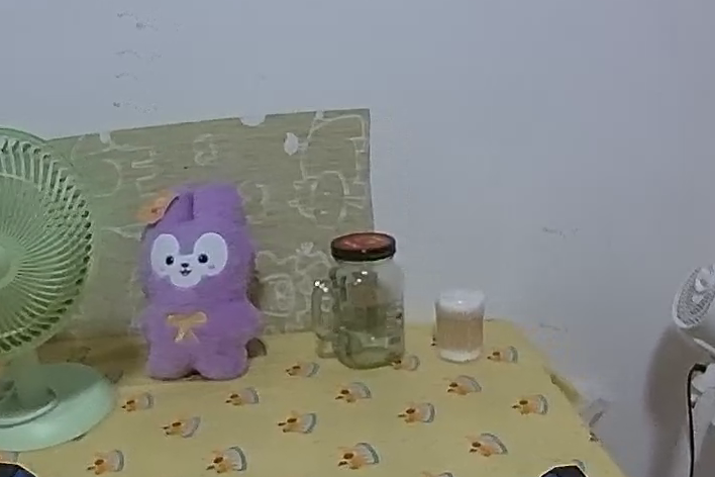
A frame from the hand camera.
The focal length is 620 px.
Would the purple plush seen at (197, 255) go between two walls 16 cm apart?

Yes.

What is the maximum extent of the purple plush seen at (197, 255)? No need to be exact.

Somewhere around 23 cm.

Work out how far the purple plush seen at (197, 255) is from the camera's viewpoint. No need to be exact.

69 cm or so.

